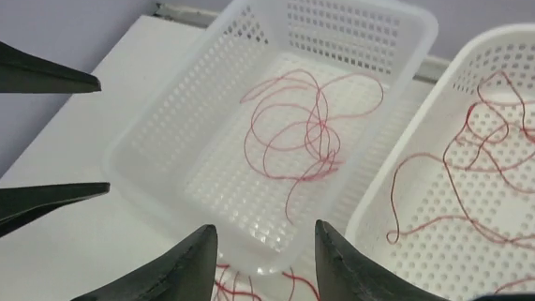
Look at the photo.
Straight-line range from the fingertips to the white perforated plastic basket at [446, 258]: 29.8 centimeters.
